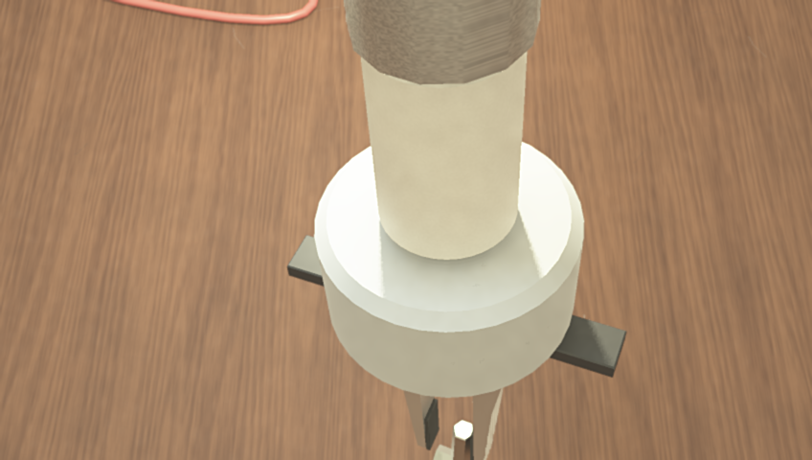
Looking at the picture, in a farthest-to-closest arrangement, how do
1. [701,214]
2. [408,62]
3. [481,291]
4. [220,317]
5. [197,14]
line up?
[197,14] → [701,214] → [220,317] → [481,291] → [408,62]

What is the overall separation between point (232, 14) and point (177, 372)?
271 mm

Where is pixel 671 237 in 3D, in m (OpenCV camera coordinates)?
(0.173, 0.005, 0.620)

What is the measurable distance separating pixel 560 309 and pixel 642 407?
0.317 meters

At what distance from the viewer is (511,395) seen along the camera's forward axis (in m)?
0.568

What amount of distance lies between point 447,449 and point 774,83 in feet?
1.380

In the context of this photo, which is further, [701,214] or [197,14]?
[197,14]

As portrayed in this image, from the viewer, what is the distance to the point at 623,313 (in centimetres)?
59.4

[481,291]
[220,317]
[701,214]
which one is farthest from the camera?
[701,214]

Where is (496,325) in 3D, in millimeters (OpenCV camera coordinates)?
(24, 26, 256)

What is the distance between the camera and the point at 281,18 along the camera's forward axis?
693 millimetres

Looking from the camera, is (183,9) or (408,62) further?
(183,9)

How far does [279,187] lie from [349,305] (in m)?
0.375

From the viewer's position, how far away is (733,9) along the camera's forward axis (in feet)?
2.336

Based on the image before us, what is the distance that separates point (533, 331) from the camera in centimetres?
26.9

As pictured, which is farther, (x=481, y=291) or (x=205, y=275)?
(x=205, y=275)

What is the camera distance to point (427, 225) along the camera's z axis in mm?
253

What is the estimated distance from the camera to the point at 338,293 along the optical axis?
269 millimetres

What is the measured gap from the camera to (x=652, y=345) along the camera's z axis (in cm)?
58.5

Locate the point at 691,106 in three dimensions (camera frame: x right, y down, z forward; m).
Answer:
(0.201, -0.087, 0.669)

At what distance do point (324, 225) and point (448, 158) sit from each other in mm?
60

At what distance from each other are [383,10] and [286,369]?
401 millimetres

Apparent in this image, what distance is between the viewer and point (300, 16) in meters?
0.696
